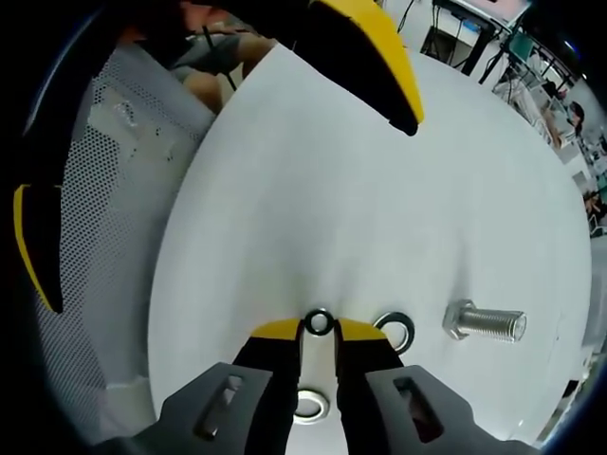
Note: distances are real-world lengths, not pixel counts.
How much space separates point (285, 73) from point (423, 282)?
257 mm

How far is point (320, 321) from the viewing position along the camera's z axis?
121mm

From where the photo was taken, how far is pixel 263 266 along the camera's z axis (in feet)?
0.43

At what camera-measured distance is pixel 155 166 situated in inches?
5.16

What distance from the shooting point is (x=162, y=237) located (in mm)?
139

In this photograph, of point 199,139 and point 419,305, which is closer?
point 419,305

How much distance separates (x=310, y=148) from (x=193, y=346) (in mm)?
182

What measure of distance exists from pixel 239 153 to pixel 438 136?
19.4cm

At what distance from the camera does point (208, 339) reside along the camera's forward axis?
0.385ft

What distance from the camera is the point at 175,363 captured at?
0.11 meters

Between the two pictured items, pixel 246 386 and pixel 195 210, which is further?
pixel 195 210

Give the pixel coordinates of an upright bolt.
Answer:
(484,322)

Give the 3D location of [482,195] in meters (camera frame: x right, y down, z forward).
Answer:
(0.170, -0.036, 0.143)

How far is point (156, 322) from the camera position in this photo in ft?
0.39

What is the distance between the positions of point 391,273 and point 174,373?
0.19 metres

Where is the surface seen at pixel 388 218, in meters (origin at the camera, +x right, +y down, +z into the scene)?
(0.056, -0.010, 0.138)

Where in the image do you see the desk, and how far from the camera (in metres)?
(284, 190), 0.144 metres

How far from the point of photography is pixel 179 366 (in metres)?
0.11
